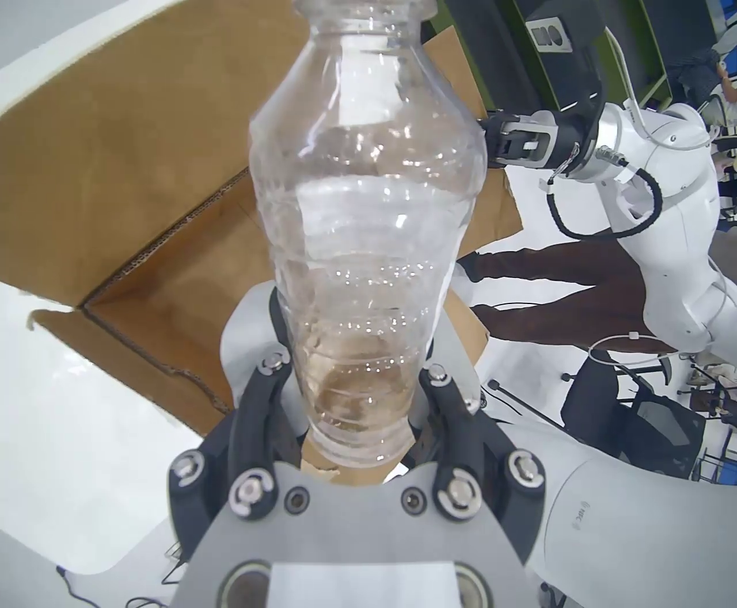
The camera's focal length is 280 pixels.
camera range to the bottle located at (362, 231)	6.9 centimetres
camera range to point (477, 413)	8.3 centimetres
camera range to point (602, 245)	79.5 centimetres
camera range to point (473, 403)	8.3 centimetres
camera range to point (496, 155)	27.2 centimetres
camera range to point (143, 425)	38.0 centimetres
